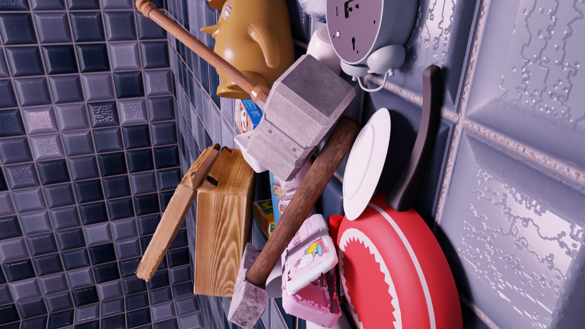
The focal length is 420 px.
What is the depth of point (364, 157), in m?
0.481
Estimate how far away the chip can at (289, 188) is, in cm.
70.5
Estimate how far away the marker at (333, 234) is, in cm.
65.1
